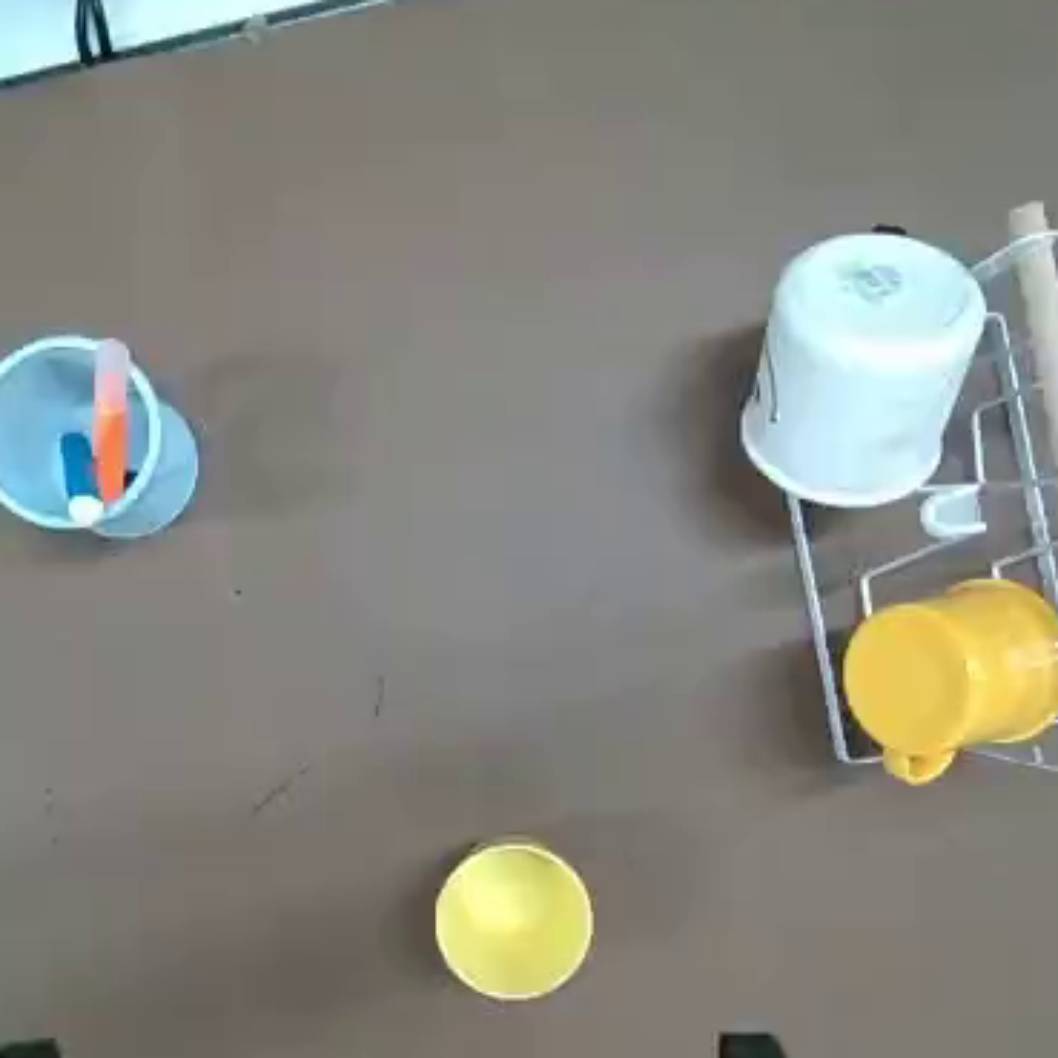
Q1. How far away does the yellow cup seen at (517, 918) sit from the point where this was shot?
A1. ~22.8 in

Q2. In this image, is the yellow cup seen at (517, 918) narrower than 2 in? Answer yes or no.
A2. no

